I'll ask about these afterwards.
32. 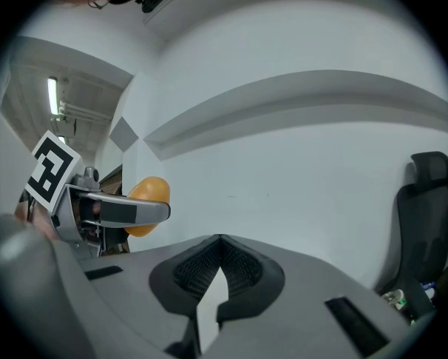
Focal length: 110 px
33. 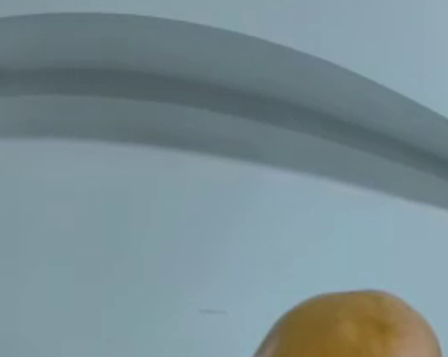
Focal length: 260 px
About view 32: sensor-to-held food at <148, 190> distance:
12.8 cm
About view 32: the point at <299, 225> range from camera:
38.6 cm
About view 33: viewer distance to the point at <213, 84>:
55.8 cm
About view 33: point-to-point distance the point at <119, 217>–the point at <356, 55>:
49.1 cm
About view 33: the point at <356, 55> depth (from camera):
43.2 cm
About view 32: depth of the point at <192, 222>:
63.0 cm
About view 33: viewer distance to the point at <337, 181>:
51.7 cm
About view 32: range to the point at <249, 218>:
48.1 cm
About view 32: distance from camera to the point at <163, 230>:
75.3 cm
